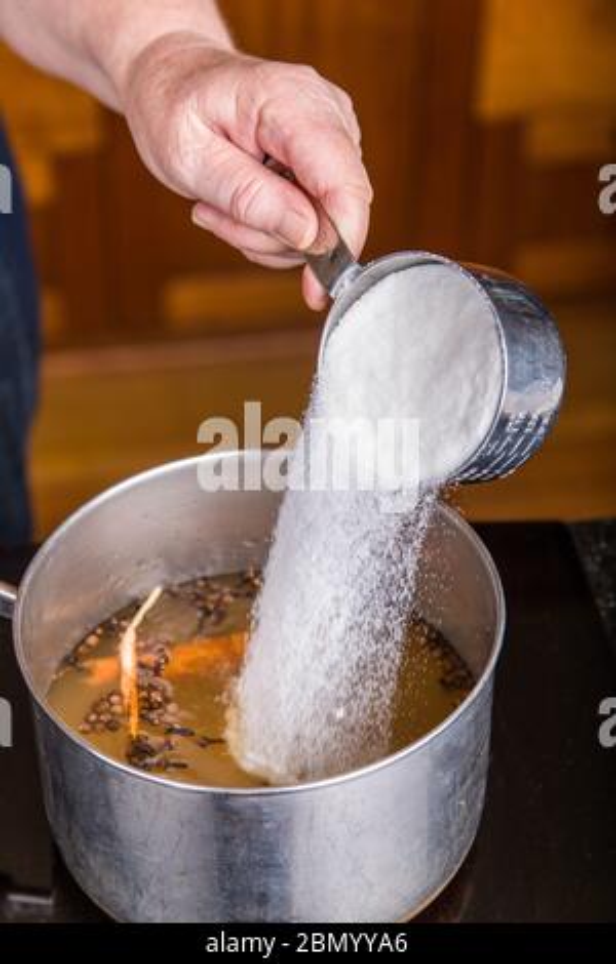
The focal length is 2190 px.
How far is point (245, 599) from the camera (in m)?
0.953
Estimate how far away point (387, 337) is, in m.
0.861
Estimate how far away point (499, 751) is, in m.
0.885
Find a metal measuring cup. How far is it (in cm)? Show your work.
Pixel: (514, 339)
Edge pixels: (267, 163), (555, 417)
Apparent span = sqrt((555 - 267)**2 + (417 - 163)**2) = 384 px
Physical span ~ 13.8 cm
Depth = focal length * physical span / apparent span = 2190 * 13.8 / 384 = 78.7 cm
